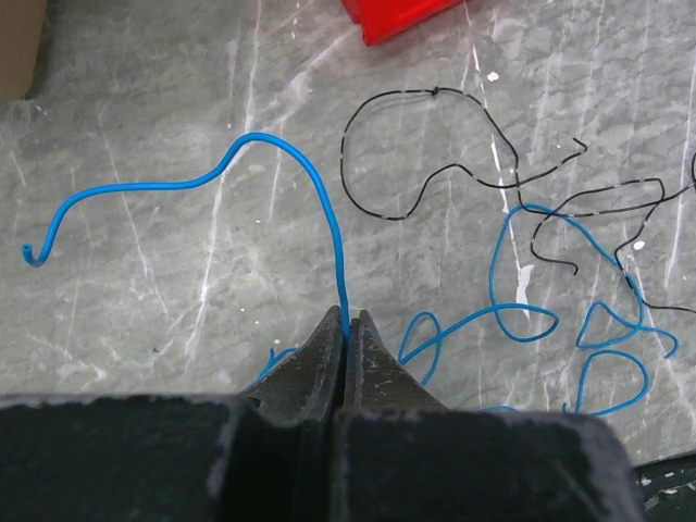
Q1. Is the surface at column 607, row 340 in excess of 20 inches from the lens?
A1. No

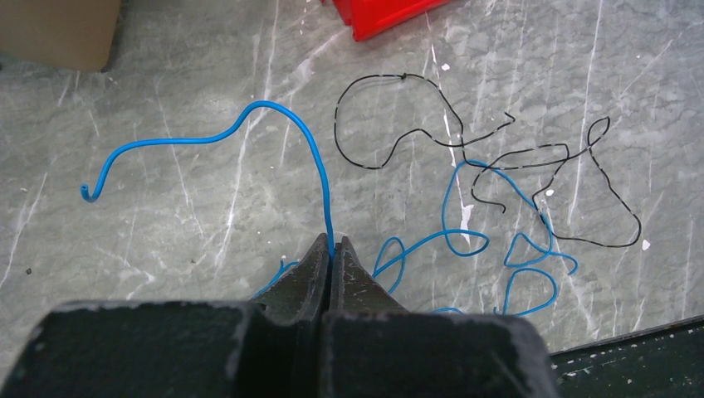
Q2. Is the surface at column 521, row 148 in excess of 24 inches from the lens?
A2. No

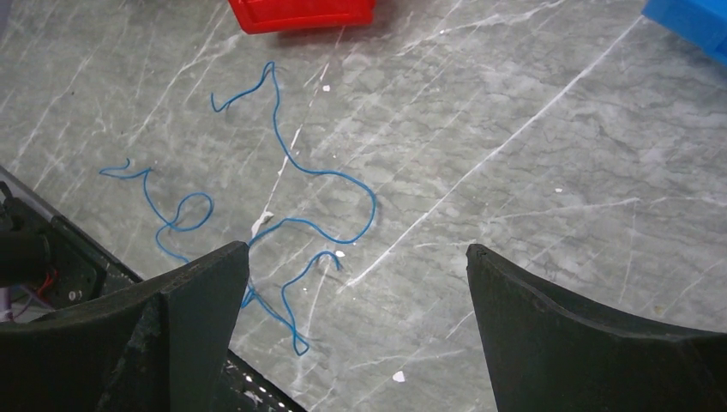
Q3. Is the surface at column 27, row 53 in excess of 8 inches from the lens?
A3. Yes

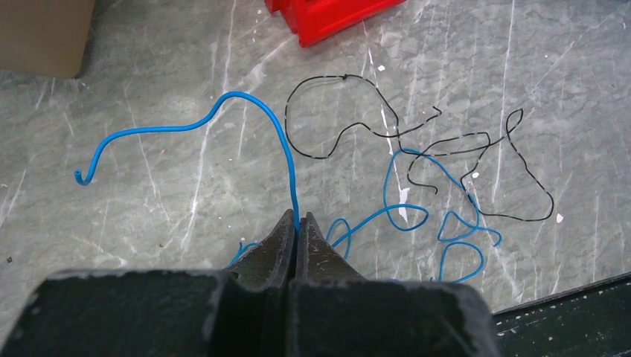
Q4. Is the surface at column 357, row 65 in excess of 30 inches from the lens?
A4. No

